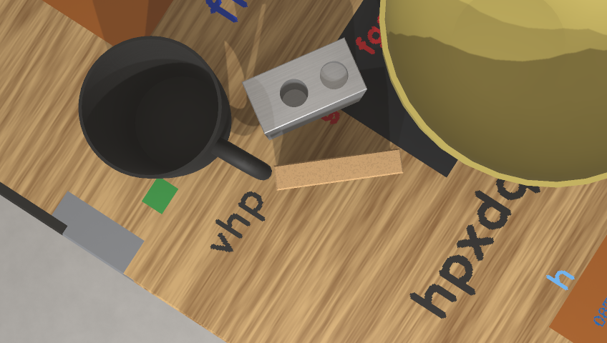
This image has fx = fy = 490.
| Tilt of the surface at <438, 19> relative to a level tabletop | 9 deg |
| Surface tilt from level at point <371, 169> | 0 deg |
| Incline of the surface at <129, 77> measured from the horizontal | 85 deg |
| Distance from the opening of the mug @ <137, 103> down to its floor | 6 cm |
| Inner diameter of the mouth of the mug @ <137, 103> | 7 cm |
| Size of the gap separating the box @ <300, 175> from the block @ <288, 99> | 2 cm |
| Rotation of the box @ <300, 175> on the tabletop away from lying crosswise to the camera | 8 deg |
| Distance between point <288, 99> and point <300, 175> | 6 cm |
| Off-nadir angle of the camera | 2 deg |
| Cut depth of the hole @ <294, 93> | 3 cm |
